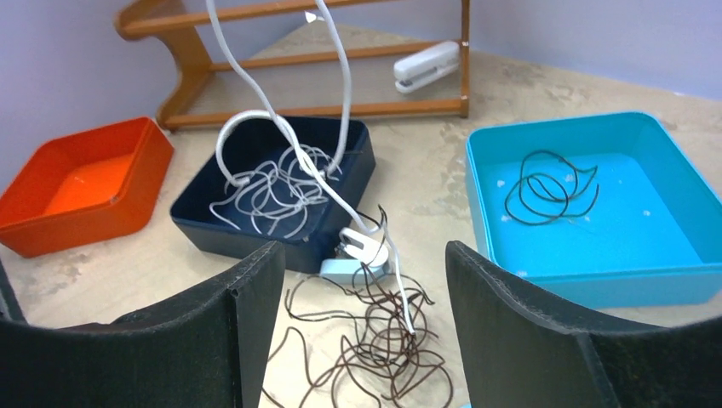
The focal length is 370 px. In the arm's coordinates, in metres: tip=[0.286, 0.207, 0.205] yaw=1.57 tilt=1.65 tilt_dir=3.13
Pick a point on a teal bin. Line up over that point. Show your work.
Teal bin: pixel (630, 255)
Spot straight below the gripper: (414, 395)
Offset right in the image: about 0.205 m
Offset up in the image: about 0.105 m
Image right, in the arm's axes = (cos(yaw), sin(yaw)) = (cos(1.57), sin(1.57)) = (0.001, 1.000)
Image up, in the arm's axes = (-sin(yaw), cos(yaw)) = (-1.000, 0.001)
Move = offset right * image right + offset up * image up = 0.205 * (0.001, 1.000) + 0.105 * (-1.000, 0.001) = (-0.105, 0.205) m
Goal = tip + move = (0.286, 0.207) + (-0.105, 0.205) = (0.181, 0.412) m
Length of the move = sqrt((-0.105)^2 + 0.205^2) = 0.230 m
Lined up already (within 0.02 m)? 0.230 >= 0.02, so no
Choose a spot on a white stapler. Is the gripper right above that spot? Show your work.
White stapler: pixel (425, 67)
Spot straight below the gripper: (414, 395)
Offset right in the image: about 0.056 m
Offset up in the image: about 0.405 m
Image right, in the arm's axes = (cos(yaw), sin(yaw)) = (cos(1.57), sin(1.57)) = (0.001, 1.000)
Image up, in the arm's axes = (-sin(yaw), cos(yaw)) = (-1.000, 0.001)
Move = offset right * image right + offset up * image up = 0.056 * (0.001, 1.000) + 0.405 * (-1.000, 0.001) = (-0.405, 0.056) m
Goal = tip + move = (0.286, 0.207) + (-0.405, 0.056) = (-0.119, 0.263) m
Length of the move = sqrt((-0.405)^2 + 0.056^2) = 0.409 m
Lined up (within 0.02 m)? 0.409 >= 0.02, so no
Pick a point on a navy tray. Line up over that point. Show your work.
Navy tray: pixel (256, 144)
Spot straight below the gripper: (414, 395)
Offset right in the image: about -0.191 m
Offset up in the image: about 0.330 m
Image right, in the arm's axes = (cos(yaw), sin(yaw)) = (cos(1.57), sin(1.57)) = (0.001, 1.000)
Image up, in the arm's axes = (-sin(yaw), cos(yaw)) = (-1.000, 0.001)
Move = offset right * image right + offset up * image up = -0.191 * (0.001, 1.000) + 0.330 * (-1.000, 0.001) = (-0.330, -0.191) m
Goal = tip + move = (0.286, 0.207) + (-0.330, -0.191) = (-0.044, 0.016) m
Length of the move = sqrt((-0.330)^2 + (-0.191)^2) = 0.381 m
Lined up already (within 0.02 m)? 0.381 >= 0.02, so no
